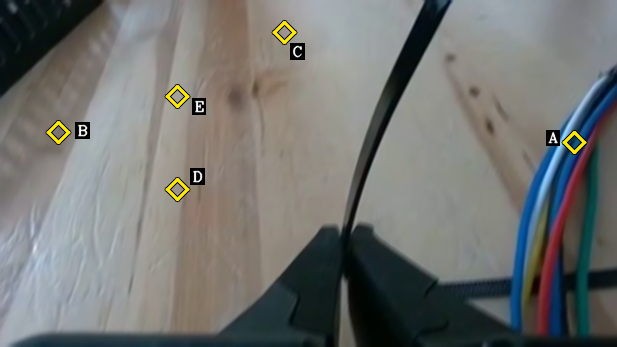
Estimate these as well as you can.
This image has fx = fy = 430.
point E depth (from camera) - 210 millimetres
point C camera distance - 235 millimetres
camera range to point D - 164 millimetres
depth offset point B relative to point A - 71 millimetres
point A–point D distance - 139 millimetres
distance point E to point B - 62 millimetres
